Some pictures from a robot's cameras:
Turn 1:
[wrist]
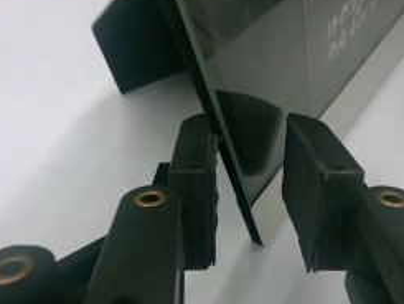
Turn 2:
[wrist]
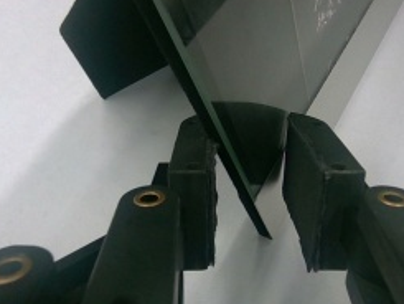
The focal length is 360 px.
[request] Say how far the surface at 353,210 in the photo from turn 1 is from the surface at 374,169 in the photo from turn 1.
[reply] 76mm
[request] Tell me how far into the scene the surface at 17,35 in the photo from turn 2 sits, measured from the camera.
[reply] 196mm
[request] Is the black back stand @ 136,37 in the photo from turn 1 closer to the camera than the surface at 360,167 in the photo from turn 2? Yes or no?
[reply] No
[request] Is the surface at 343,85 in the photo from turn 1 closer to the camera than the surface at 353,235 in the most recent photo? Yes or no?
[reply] No
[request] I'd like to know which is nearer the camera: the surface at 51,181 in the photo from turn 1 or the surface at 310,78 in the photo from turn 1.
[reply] The surface at 310,78 in the photo from turn 1
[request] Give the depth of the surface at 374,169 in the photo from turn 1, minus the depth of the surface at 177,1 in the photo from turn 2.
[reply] 75mm
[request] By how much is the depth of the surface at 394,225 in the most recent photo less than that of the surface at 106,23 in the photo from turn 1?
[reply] 89mm
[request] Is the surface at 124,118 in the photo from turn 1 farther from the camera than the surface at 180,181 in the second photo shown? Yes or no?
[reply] Yes
